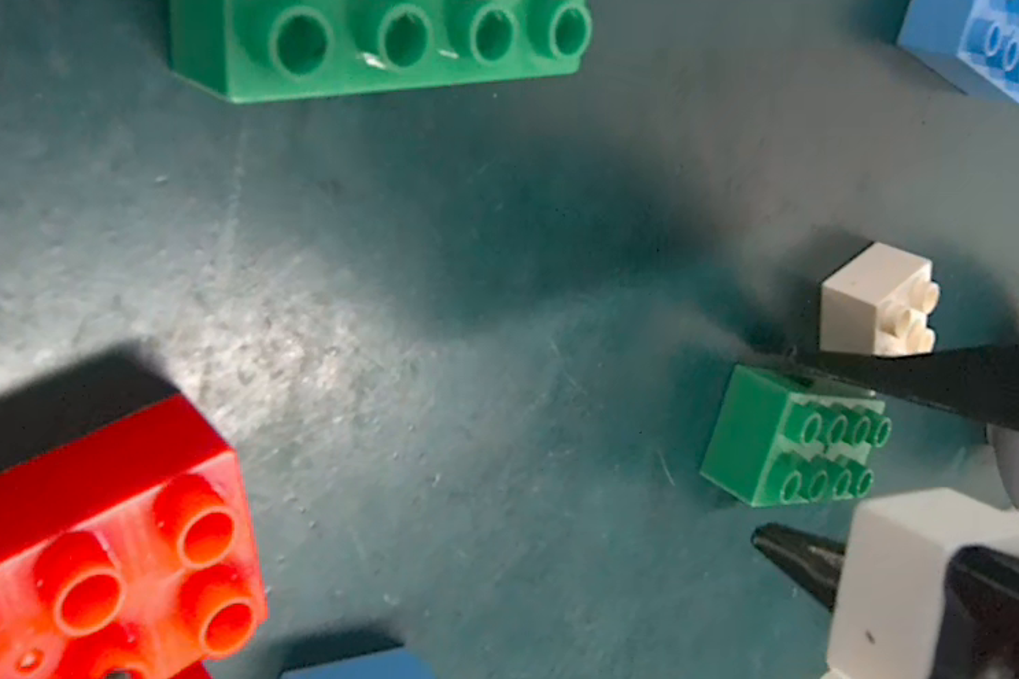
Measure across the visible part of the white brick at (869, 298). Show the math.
Physical size ~ 3.7 cm
Endpoints: (820, 294), (936, 304)
Size in pixels = sqrt((936 - 820)**2 + (304 - 294)**2) = 116 px
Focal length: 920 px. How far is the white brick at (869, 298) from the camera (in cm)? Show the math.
Depth = focal length * physical size / size in pixels = 920 * 3.7 / 116 = 29.3 cm
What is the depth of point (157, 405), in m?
0.139
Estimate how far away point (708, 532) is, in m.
0.270
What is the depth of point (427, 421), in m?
0.181
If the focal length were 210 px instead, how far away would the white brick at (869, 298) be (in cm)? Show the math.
Depth = focal length * physical size / size in pixels = 210 * 3.7 / 116 = 6.7 cm
